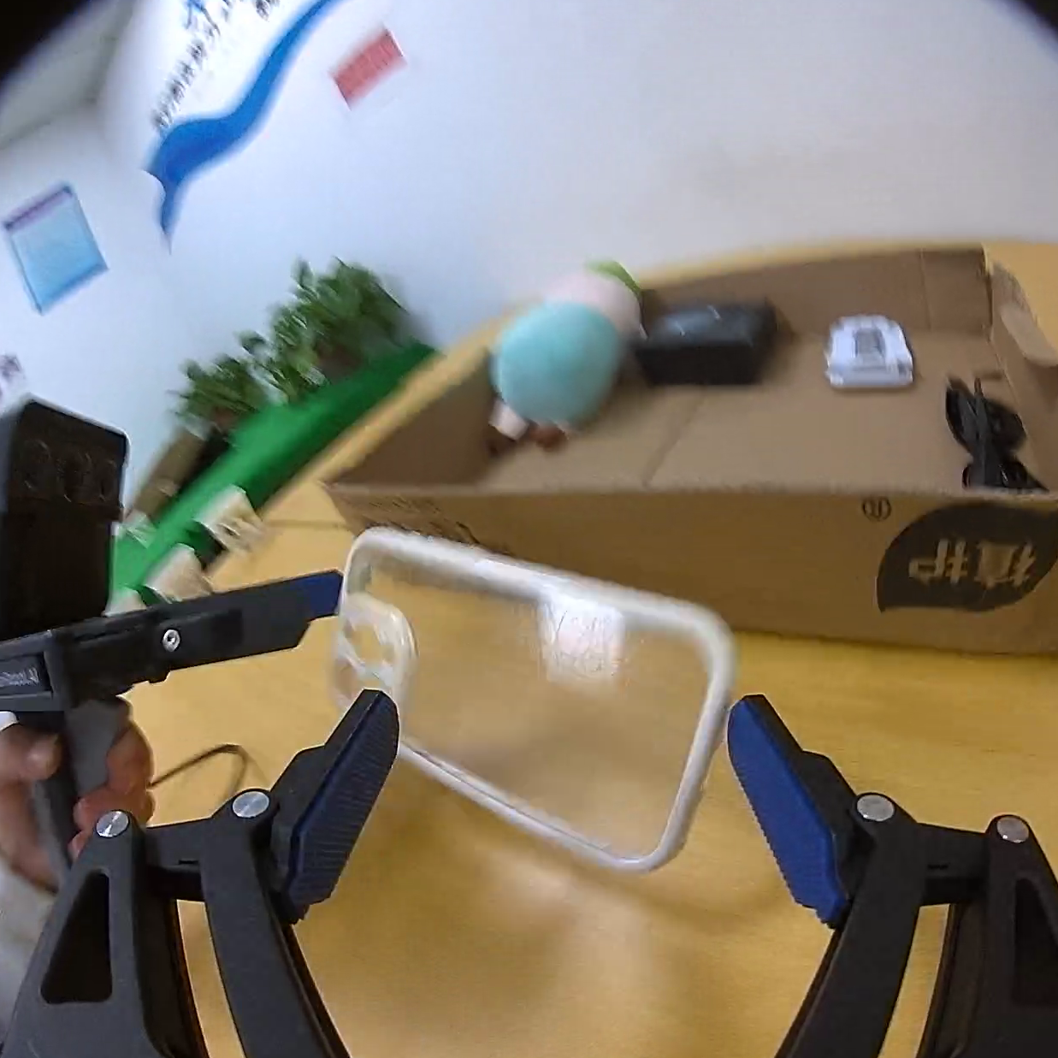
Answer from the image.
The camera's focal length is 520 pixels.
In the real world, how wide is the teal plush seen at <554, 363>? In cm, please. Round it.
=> approximately 10 cm
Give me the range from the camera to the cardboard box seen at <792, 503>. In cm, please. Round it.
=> approximately 15 cm
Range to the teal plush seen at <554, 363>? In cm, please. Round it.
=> approximately 38 cm
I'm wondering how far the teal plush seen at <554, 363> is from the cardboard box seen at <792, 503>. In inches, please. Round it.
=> approximately 11 in
